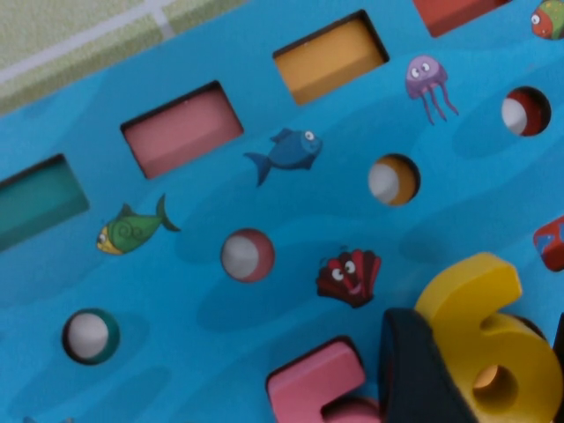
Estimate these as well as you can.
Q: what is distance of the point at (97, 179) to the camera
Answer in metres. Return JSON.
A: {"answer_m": 0.127}
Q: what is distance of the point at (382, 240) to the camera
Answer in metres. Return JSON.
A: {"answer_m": 0.132}
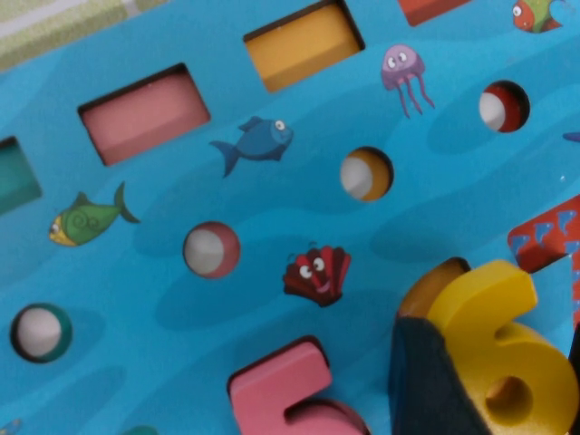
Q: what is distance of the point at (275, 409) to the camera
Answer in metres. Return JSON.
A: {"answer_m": 0.120}
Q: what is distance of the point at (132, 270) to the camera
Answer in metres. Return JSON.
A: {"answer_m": 0.123}
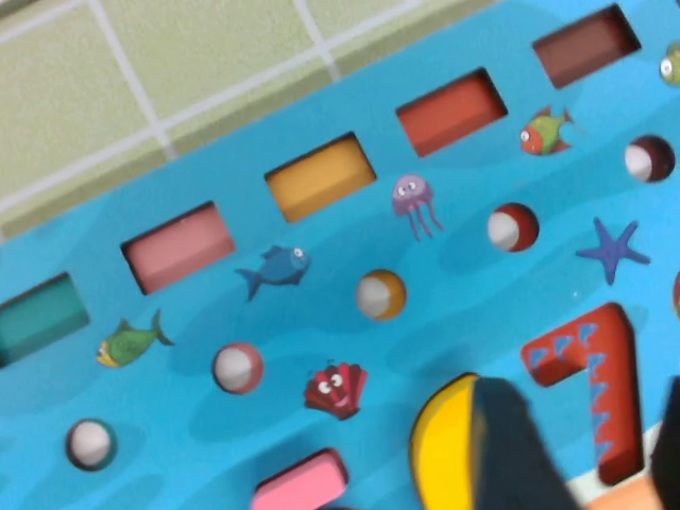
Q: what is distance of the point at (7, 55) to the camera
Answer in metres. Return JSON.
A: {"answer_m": 0.178}
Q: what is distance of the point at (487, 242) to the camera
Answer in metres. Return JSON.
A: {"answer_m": 0.168}
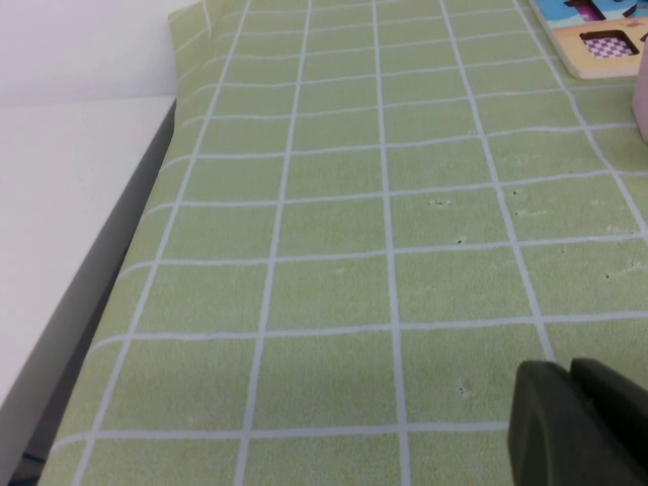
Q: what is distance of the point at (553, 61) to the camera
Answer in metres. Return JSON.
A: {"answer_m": 0.362}
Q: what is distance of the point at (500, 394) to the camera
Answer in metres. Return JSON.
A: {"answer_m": 0.202}
